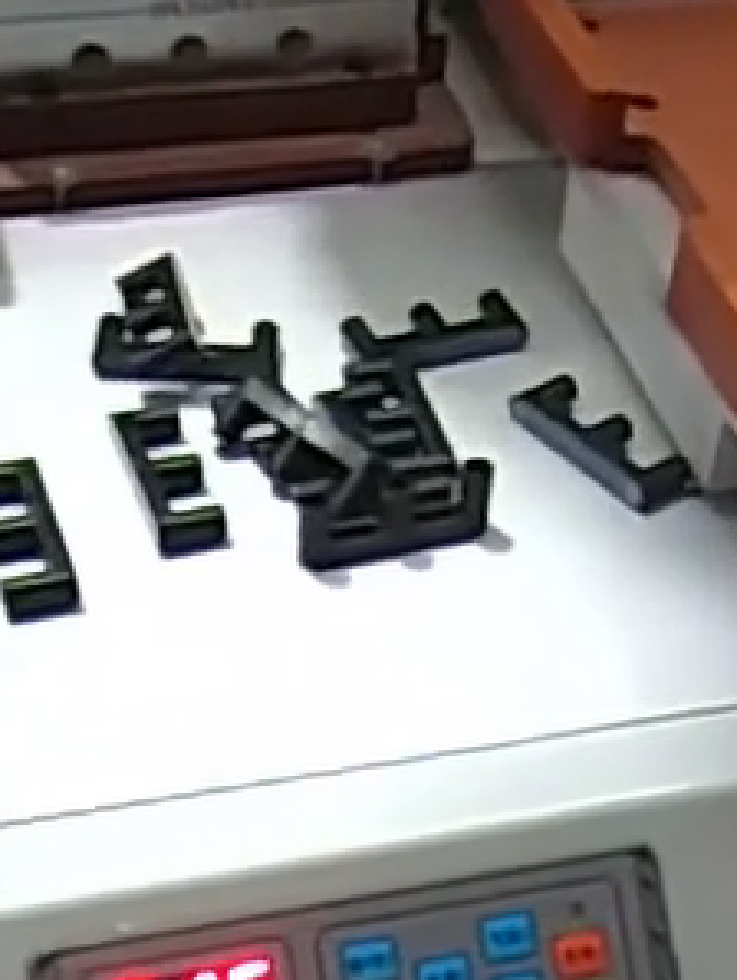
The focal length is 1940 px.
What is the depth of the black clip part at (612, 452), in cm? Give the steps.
Opposite edges: (530, 388), (679, 499)
Real size ≈ 4.2 cm
Apparent size = √((679 − 530)² + (499 − 388)²) = 186 px
Distance from the camera = focal length × real size / apparent size = 1940 × 4.2 / 186 = 43.8 cm
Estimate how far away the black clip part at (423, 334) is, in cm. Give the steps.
Opposite edges: (346, 350), (520, 316)
Real size ≈ 4.3 cm
Apparent size = √((520 − 346)² + (350 − 316)²) = 177 px
Distance from the camera = focal length × real size / apparent size = 1940 × 4.3 / 177 = 47.1 cm
